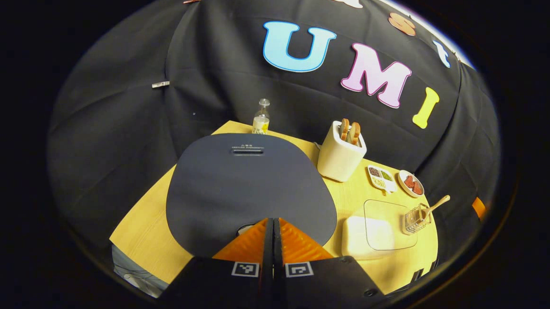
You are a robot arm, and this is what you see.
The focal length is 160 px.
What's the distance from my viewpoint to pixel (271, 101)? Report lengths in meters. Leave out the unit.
0.677

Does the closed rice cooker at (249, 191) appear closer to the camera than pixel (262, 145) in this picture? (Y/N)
Y.

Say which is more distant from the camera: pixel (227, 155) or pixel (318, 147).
pixel (318, 147)

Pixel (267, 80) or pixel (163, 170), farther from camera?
pixel (163, 170)

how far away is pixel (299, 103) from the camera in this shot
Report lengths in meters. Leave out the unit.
0.665

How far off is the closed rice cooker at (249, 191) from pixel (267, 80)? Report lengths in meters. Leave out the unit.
0.615

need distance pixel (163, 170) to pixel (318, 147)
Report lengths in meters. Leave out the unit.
0.910

